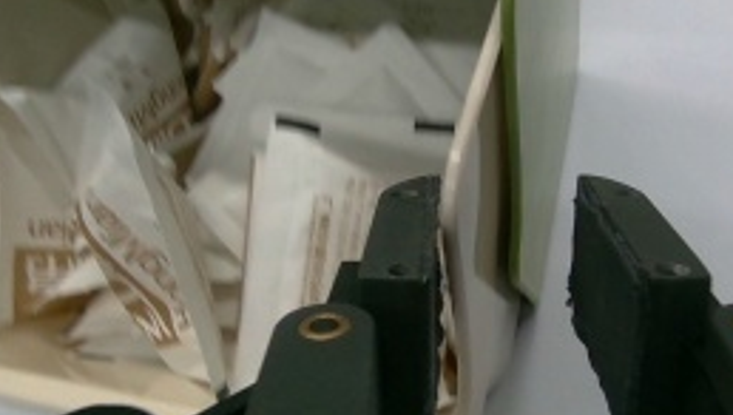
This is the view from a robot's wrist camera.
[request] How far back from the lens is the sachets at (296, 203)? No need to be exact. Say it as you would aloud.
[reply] Fourteen centimetres.
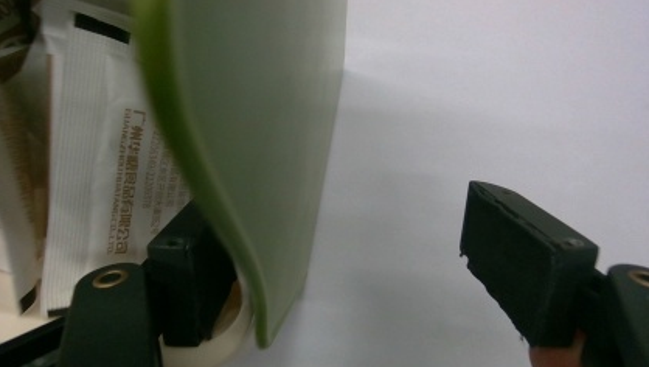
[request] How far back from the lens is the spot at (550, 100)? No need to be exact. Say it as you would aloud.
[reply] Eighteen centimetres.
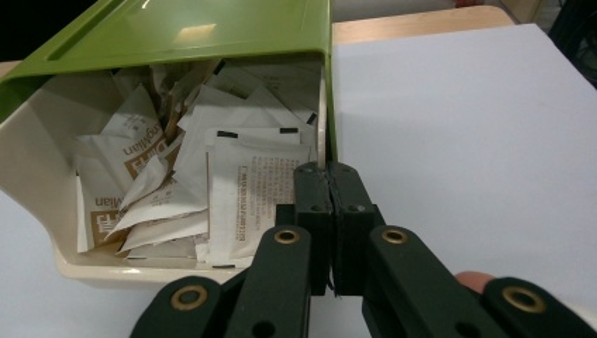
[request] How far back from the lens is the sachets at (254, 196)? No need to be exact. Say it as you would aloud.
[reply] Thirteen centimetres.
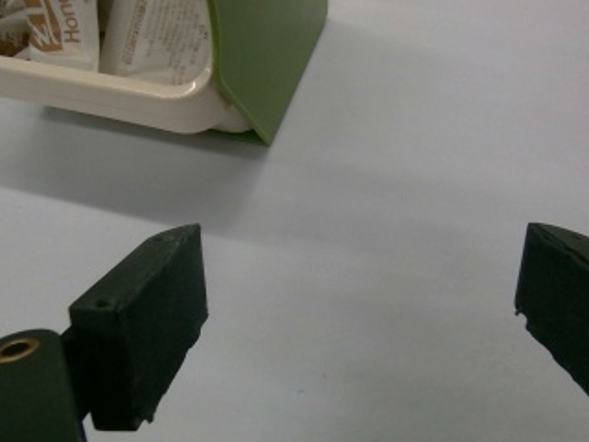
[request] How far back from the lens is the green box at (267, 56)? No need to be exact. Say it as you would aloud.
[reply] Eighteen centimetres.
